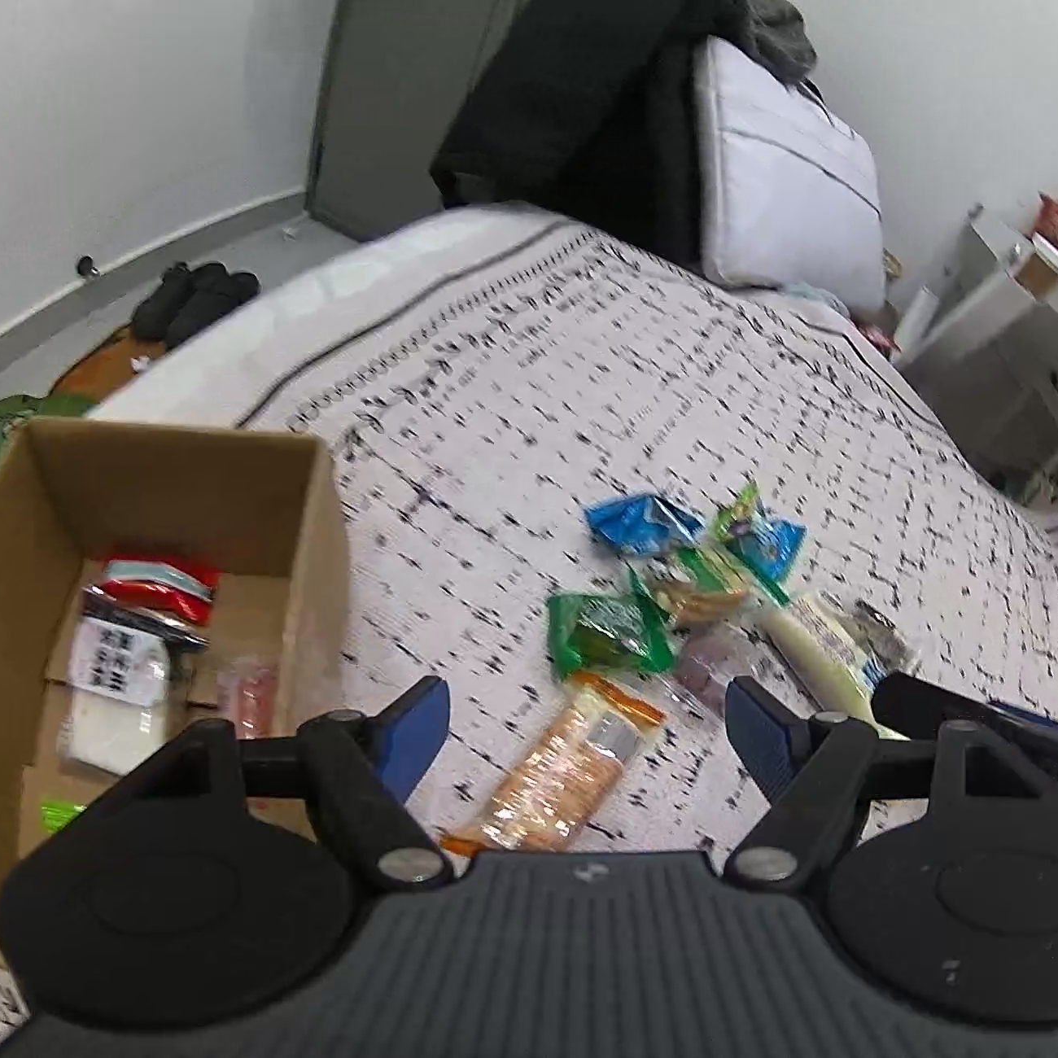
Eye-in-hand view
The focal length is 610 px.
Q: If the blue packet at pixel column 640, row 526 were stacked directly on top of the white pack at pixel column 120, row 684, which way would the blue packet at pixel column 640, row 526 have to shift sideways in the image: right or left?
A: Left
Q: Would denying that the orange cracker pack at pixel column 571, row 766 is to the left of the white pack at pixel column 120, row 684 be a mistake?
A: No
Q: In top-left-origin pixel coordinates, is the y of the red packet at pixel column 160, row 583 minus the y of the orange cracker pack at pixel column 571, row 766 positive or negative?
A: Negative
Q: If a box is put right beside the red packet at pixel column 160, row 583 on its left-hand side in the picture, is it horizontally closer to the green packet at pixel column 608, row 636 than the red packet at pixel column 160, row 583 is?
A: No
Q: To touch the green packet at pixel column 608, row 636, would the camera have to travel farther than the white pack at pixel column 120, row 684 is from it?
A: Yes
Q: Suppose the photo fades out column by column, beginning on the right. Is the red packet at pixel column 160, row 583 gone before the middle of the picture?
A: No
